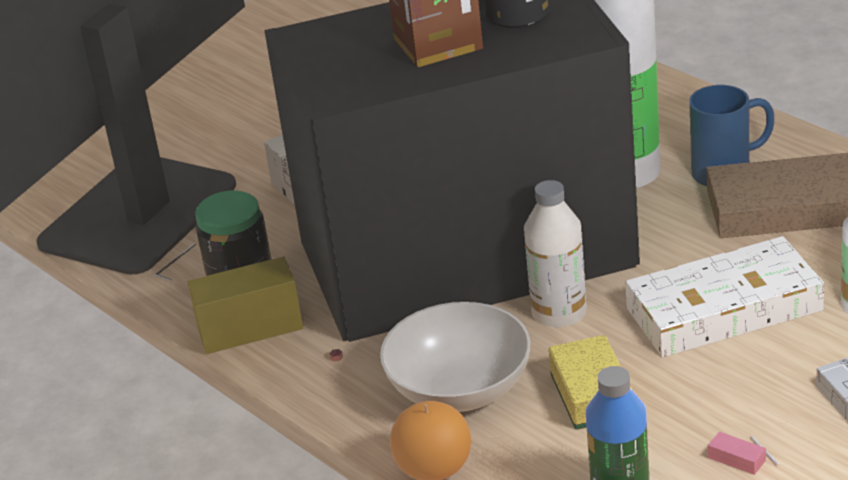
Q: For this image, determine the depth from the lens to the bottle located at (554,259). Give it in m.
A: about 1.99 m
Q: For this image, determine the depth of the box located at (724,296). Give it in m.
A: about 2.00 m
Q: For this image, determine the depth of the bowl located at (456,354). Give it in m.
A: about 2.01 m
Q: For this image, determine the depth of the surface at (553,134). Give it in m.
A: about 1.99 m
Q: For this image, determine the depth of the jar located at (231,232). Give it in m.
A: about 2.10 m
